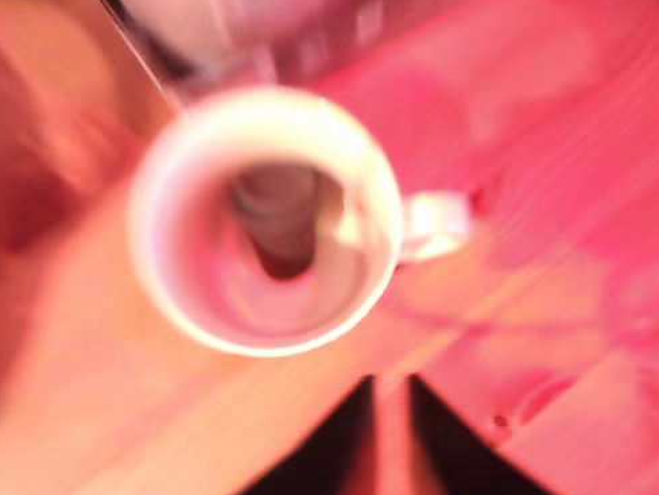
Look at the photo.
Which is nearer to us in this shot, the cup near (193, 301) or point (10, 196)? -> cup near (193, 301)
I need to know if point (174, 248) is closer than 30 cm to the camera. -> yes
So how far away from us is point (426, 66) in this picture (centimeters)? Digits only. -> 28.1
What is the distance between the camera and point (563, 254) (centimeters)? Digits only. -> 26.8
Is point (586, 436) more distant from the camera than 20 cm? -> yes
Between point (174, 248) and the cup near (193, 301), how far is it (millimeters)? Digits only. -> 18
